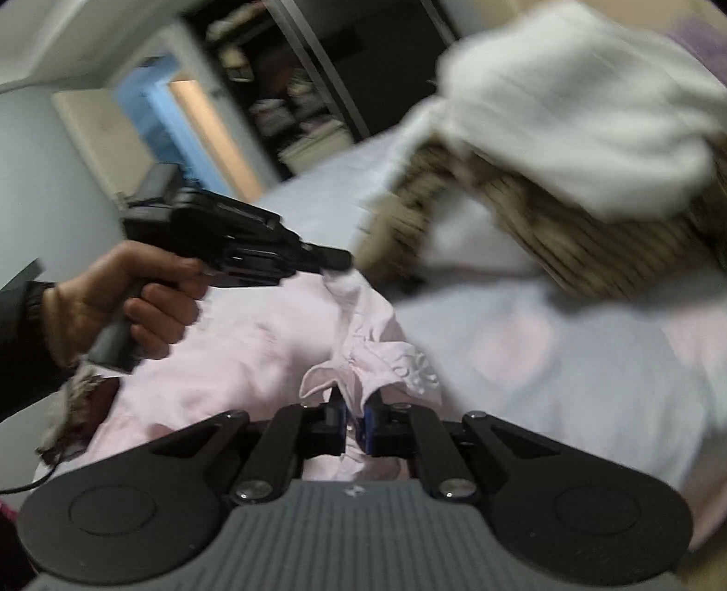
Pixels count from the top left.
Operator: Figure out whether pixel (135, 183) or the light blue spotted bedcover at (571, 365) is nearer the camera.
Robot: light blue spotted bedcover at (571, 365)
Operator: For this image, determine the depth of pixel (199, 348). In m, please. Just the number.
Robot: 0.50
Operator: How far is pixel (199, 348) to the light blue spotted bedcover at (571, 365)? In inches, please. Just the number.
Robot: 19
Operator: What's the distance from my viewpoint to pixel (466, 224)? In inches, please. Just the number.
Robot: 12
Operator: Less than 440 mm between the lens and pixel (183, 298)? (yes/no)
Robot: Yes
